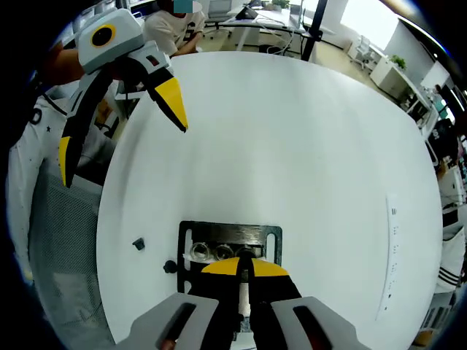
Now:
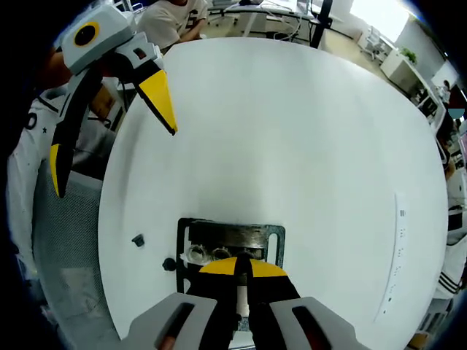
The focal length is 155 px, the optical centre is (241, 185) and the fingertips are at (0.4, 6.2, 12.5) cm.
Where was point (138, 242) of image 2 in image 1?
[139, 246]
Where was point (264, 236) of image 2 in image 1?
[263, 234]
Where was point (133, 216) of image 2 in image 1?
[133, 219]
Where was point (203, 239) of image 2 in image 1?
[205, 237]
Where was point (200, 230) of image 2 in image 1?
[201, 231]
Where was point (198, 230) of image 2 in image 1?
[200, 230]
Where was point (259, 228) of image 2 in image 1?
[258, 226]
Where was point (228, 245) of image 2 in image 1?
[230, 242]
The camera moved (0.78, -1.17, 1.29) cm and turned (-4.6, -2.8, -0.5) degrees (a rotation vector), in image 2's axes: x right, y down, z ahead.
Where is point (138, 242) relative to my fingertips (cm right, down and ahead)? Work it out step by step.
In image 1: (139, 246)
Lens distortion: large, but it mostly cancels out here
Corrected for the turn = (139, 246) rotated by (4.6, 2.8, 0.5) degrees = (152, 230)
Shift in x = 152 − 138 = 14 px
Pixels from centre = 152 − 241 = -89 px
Depth = (focal length × move right − pixels from centre × move ahead) / shift = (155 × 0.78 − (-89) × 1.29) / 14 = (120.9 − (-114.81)) / 14 = 235.71 / 14 = 16.8 cm
Right of the camera ≈ -14.2 cm
Down from the camera ≈ 8.0 cm
Offset = (right, down, depth) − fingertips = (-14.2, 8.0, 16.8) − (0.4, 6.2, 12.5) = (-14.6, 1.8, 4.3) cm
Between the fingers? no
